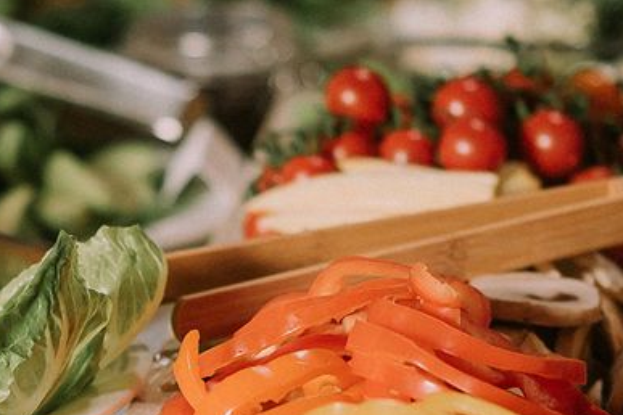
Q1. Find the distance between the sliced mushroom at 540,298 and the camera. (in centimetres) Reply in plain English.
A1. Roughly 95 cm.

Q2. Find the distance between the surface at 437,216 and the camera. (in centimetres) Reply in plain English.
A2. Roughly 100 cm.

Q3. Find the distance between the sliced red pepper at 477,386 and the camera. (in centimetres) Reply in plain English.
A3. Roughly 84 cm.

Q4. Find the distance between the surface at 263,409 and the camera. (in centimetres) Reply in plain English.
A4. Roughly 87 cm.

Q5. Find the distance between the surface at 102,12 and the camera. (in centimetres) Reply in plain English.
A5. Roughly 152 cm.

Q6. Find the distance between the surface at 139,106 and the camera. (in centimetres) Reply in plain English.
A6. Roughly 126 cm.

